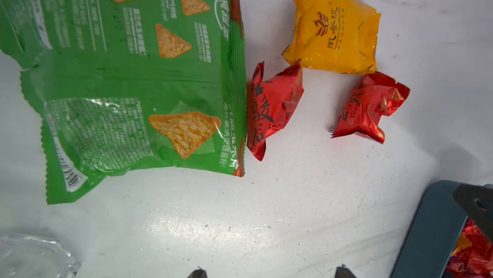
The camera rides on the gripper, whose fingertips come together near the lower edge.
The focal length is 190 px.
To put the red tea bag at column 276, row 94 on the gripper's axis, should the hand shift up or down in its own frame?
up
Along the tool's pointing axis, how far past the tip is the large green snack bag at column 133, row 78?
2.1 inches
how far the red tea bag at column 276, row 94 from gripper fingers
4.4 inches
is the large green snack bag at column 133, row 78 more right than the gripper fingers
no
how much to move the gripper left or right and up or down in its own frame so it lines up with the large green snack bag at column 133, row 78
left: 2.8 inches and up: 3.2 inches
